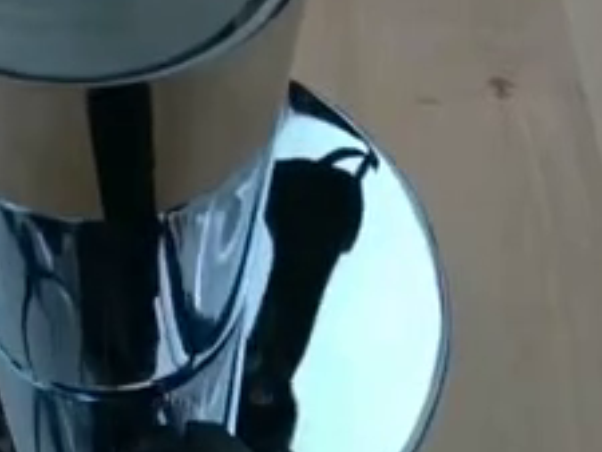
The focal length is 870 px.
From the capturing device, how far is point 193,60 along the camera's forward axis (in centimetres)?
6.7

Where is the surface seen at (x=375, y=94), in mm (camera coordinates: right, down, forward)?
(13, -25, 179)

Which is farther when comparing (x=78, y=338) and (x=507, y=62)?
(x=507, y=62)

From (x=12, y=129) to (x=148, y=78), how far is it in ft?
0.04

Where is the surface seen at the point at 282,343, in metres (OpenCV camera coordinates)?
(-0.003, 0.017, 0.127)

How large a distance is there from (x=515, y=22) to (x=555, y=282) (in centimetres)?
6.3

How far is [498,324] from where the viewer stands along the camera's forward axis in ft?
0.50

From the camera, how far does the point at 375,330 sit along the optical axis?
0.436 feet

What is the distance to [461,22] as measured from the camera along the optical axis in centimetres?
19.4

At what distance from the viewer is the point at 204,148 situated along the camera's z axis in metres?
0.08

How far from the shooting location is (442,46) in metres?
0.19

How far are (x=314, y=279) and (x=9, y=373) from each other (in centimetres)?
4.8

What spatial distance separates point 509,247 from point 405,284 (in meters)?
0.03

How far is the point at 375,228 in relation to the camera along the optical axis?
0.466ft

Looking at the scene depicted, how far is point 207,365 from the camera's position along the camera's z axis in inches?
4.32

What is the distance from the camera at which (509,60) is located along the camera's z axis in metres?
0.19

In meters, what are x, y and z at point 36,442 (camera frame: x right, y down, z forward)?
(-0.035, 0.028, 0.108)

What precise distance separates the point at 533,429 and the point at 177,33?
0.325 feet
